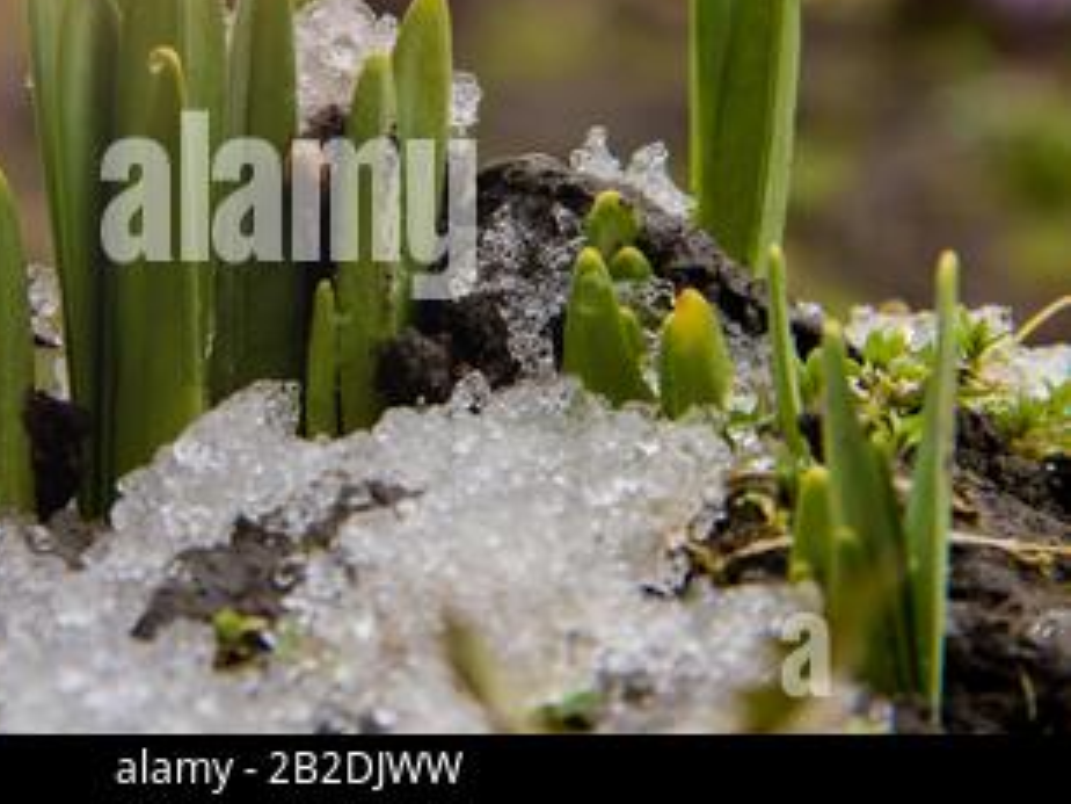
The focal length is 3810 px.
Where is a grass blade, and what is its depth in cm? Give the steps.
Location: (933, 492)
Edge pixels: (937, 718), (947, 252)
Apparent size = √((947 - 937)² + (718 - 252)²) = 466 px
Actual size ≈ 5.4 cm
Depth = focal length · actual size / apparent size = 3810 · 5.4 / 466 = 44.2 cm
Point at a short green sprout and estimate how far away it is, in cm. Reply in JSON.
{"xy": [749, 26], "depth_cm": 52.5}
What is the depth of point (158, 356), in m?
0.495
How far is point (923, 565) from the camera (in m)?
0.446
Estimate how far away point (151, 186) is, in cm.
48.7
